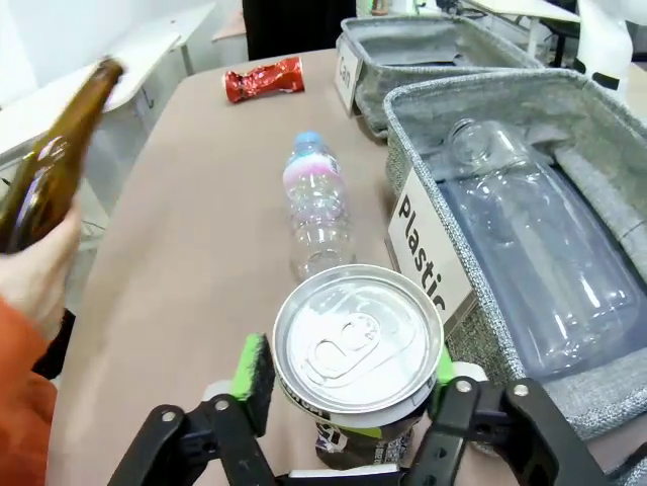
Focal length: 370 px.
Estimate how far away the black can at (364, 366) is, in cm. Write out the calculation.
Real span: about 4.9 cm
Edges: (275, 366), (436, 366)
Span in pixels = 436 - 275 = 161 px
Distance = focal length * real span / span in pixels = 370 * 4.9 / 161 = 11.3 cm
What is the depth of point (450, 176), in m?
0.333
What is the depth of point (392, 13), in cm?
137.2
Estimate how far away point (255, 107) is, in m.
0.504
